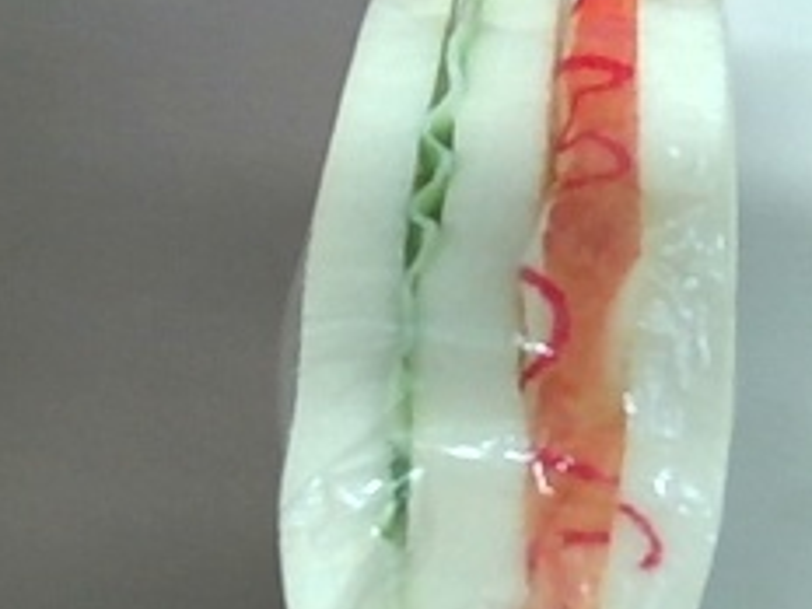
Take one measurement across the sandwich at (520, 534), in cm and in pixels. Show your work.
Real span ≈ 4.2 cm
Edges: (280, 526), (714, 541)
Span in the image = sqrt((714 - 280)^2 + (541 - 526)^2) = 434 px
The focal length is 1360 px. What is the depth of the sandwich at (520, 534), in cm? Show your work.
Distance = focal length * real span / span in the image = 1360 * 4.2 / 434 = 13.2 cm
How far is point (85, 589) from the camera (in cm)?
30.9
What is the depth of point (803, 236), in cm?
28.5
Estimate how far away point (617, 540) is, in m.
0.127
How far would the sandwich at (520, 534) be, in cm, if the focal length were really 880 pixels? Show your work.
Distance = focal length * real span / span in the image = 880 * 4.2 / 434 = 8.5 cm
